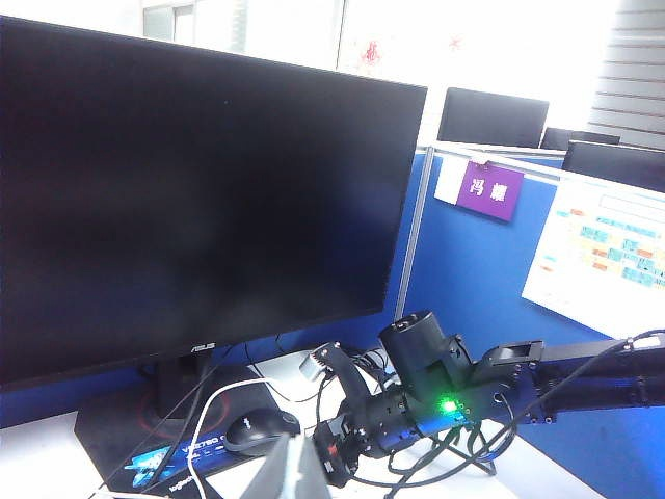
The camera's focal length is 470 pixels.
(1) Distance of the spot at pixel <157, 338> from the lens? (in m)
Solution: Approximately 0.562 m.
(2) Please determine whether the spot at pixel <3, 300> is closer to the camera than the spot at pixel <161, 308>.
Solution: Yep.
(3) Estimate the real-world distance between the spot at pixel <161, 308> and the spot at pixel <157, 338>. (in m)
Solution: Approximately 0.040 m.
